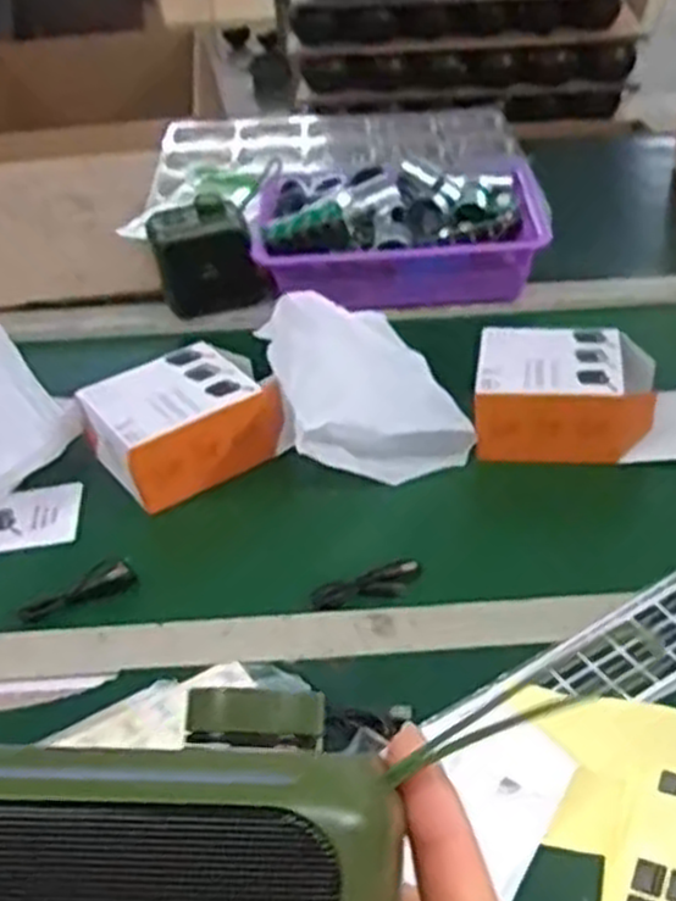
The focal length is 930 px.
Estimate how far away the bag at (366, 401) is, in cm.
74.9
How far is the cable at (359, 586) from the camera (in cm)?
63.0
